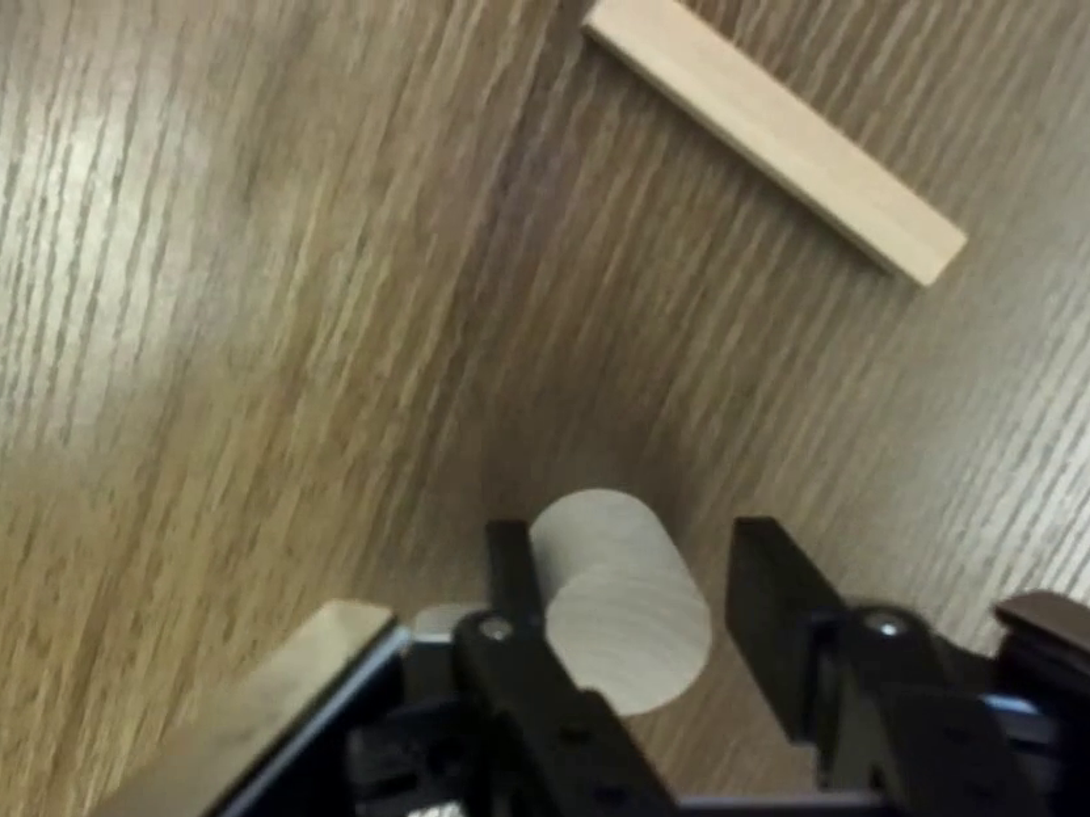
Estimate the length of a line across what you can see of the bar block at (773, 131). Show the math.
Physical span ≈ 1.2 cm
Edge pixels: (750, 160), (800, 98)
Span in pixels = √((800 − 750)² + (160 − 98)²) = 80 px
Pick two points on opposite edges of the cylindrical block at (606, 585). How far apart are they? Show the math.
Physical span ≈ 4.2 cm
Edge pixels: (558, 500), (673, 700)
Span in pixels = √((673 − 558)² + (700 − 500)²) = 231 px
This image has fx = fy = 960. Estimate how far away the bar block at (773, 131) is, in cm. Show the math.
Depth = focal length × physical span / span in pixels = 960 × 1.2 / 80 = 14.4 cm
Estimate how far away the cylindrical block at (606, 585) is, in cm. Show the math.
Depth = focal length × physical span / span in pixels = 960 × 4.2 / 231 = 17.5 cm
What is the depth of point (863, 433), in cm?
18.4
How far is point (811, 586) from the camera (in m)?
0.141
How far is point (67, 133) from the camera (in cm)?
16.1
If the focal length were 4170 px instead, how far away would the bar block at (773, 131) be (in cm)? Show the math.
Depth = focal length × physical span / span in pixels = 4170 × 1.2 / 80 = 62.5 cm
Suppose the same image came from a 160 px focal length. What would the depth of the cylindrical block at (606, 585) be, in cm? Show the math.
Depth = focal length × physical span / span in pixels = 160 × 4.2 / 231 = 2.9 cm
